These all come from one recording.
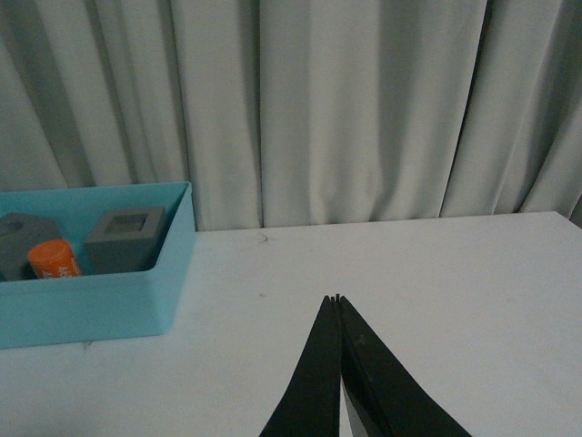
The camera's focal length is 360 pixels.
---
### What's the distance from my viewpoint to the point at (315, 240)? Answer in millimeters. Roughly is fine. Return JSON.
{"estimate_mm": 617}

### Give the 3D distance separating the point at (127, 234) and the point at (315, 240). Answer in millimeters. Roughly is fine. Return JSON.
{"estimate_mm": 292}

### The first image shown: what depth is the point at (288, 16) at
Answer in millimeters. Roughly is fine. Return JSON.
{"estimate_mm": 460}

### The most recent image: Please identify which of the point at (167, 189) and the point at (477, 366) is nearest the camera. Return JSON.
{"estimate": "point at (477, 366)"}

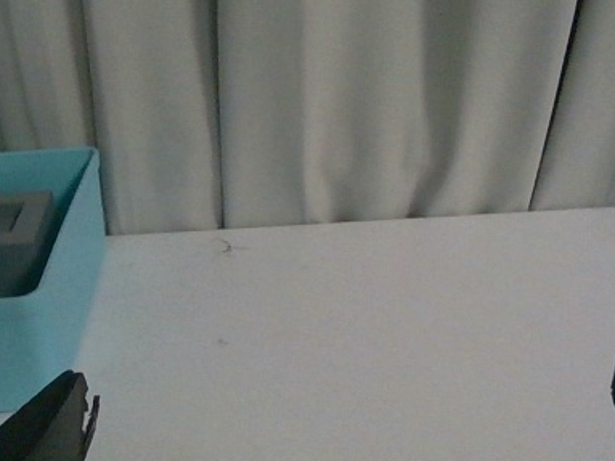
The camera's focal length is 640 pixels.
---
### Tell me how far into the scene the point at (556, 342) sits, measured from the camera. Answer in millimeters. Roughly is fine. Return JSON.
{"estimate_mm": 520}

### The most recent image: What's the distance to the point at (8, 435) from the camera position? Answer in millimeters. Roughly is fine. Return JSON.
{"estimate_mm": 80}

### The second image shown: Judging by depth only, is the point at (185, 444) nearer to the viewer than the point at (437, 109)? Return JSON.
{"estimate": true}

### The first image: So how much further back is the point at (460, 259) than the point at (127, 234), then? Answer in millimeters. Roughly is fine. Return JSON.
{"estimate_mm": 81}

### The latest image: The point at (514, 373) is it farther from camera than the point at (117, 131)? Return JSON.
{"estimate": false}

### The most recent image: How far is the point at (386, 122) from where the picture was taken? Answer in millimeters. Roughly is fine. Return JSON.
{"estimate_mm": 619}

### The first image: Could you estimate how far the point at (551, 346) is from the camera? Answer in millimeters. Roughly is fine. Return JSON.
{"estimate_mm": 422}

